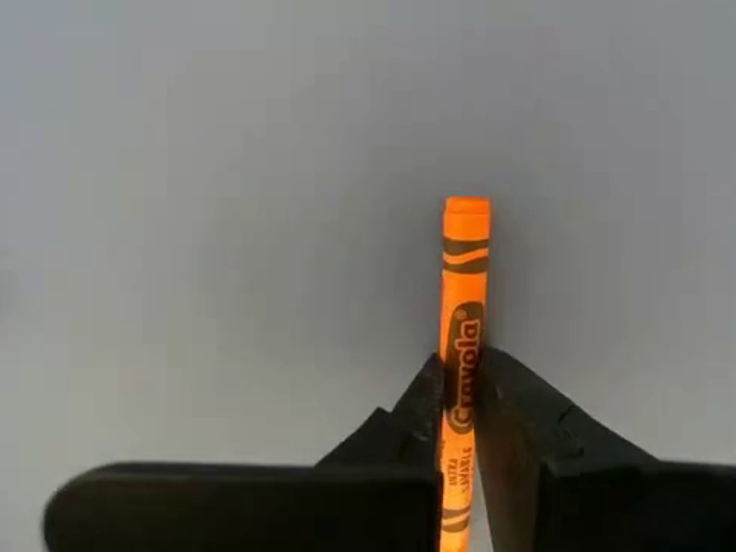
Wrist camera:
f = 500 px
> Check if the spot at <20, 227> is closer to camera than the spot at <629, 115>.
no
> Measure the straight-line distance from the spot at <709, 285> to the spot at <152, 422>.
approximately 127mm
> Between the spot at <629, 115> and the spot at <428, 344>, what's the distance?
approximately 59mm
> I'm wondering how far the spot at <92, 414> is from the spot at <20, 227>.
approximately 47mm
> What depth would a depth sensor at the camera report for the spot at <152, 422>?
approximately 121mm
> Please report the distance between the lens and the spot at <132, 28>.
approximately 96mm
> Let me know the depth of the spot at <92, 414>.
approximately 123mm
